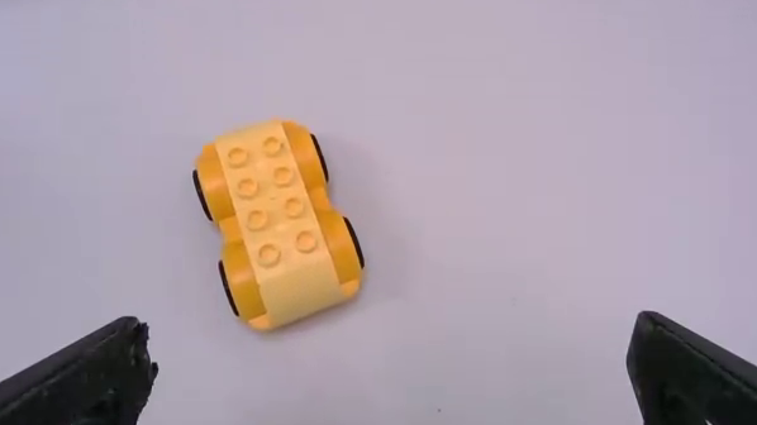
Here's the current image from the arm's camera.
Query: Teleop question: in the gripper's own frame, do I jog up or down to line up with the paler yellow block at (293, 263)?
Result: Move the gripper down.
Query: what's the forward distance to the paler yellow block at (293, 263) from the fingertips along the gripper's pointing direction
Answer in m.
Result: Looks like 0.093 m.
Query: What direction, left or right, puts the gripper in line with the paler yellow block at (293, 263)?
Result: Left, I think.
